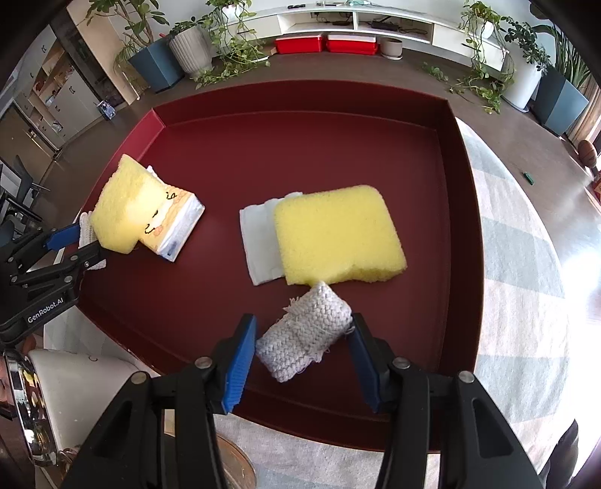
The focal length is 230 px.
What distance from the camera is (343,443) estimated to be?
0.074 meters

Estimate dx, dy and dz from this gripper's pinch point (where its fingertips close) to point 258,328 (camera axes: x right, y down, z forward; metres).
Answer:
(-0.028, 0.005, 0.007)

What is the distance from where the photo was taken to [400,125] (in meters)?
0.177

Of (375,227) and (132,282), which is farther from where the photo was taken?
(132,282)

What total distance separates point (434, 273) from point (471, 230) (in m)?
0.037

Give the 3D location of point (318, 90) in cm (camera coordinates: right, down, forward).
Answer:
(1.6, -16.0, 17.3)

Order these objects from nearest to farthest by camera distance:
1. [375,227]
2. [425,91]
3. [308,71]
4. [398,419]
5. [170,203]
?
[398,419], [375,227], [170,203], [425,91], [308,71]

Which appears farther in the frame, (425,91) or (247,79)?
(247,79)

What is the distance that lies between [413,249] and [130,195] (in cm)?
20.1

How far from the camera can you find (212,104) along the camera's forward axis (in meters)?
0.207

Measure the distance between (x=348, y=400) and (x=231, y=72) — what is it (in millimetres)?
1819

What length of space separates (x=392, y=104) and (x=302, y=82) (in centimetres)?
8.6

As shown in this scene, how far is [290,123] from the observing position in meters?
0.196

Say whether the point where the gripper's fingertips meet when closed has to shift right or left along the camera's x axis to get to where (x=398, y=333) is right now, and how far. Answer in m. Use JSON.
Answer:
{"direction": "right", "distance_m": 0.056}

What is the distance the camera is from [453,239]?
0.130 m

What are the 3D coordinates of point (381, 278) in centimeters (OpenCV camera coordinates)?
(4.6, 1.0, 12.7)

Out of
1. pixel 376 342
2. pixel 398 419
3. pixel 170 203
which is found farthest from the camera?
pixel 170 203

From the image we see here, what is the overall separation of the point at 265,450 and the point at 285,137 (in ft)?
0.810

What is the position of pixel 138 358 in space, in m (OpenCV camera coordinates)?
(-0.093, 0.055, 0.099)

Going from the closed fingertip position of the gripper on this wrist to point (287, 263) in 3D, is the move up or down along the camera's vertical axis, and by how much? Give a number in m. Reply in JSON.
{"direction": "up", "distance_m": 0.035}

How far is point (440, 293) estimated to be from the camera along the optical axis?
12.5cm

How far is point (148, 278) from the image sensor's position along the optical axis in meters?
0.162

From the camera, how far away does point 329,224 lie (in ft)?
0.404

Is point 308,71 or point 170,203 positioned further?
point 308,71

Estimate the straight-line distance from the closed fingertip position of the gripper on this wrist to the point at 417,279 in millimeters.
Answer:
76

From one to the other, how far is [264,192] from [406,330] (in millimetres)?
139

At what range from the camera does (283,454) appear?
0.107 metres
